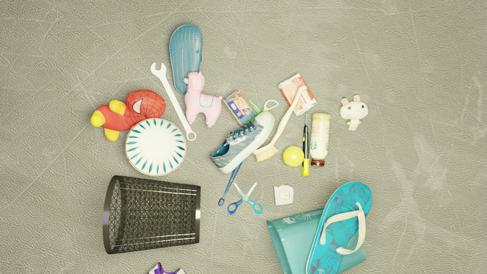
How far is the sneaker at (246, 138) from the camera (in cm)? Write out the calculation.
Edge pixels: (216, 165), (273, 115)
Physical size across the view ≈ 22.8 cm
Apparent size = sqrt((273 - 216)^2 + (165 - 115)^2) = 76 px
Focal length ≈ 350 px
Depth = focal length * physical size / apparent size = 350 * 22.8 / 76 = 105.0 cm
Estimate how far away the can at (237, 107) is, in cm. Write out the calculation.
Edge pixels: (230, 94), (249, 120)
Physical size across the view ≈ 9.7 cm
Apparent size = sqrt((249 - 230)^2 + (120 - 94)^2) = 32 px
Depth = focal length * physical size / apparent size = 350 * 9.7 / 32 = 106.1 cm
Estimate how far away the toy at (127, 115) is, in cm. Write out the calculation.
Edge pixels: (94, 126), (157, 93)
Physical size across the view ≈ 21.1 cm
Apparent size = sqrt((157 - 94)^2 + (126 - 93)^2) = 71 px
Depth = focal length * physical size / apparent size = 350 * 21.1 / 71 = 104.0 cm
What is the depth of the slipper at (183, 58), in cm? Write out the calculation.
Edge pixels: (184, 24), (184, 94)
Physical size across the view ≈ 21.7 cm
Apparent size = 94 - 24 = 70 px
Depth = focal length * physical size / apparent size = 350 * 21.7 / 70 = 108.5 cm
